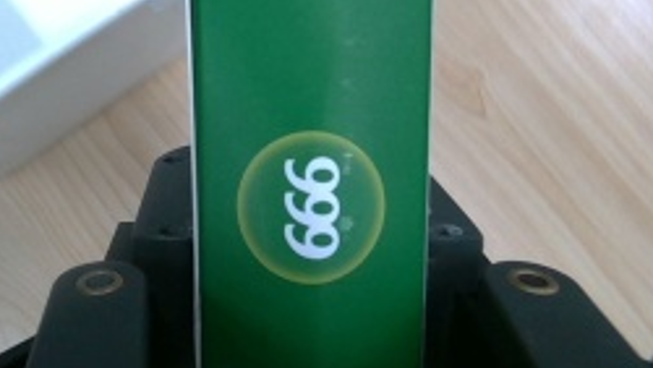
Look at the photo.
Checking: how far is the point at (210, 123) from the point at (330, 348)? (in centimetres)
3.1 centimetres

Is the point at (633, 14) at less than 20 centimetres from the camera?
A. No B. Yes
A.

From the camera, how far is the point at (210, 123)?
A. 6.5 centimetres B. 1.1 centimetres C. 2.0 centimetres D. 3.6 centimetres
A.

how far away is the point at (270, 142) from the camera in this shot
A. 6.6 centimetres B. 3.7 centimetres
A.

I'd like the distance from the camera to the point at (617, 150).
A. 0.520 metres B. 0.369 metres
B.

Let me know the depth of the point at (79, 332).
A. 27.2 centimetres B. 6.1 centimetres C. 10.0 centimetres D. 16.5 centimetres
B.

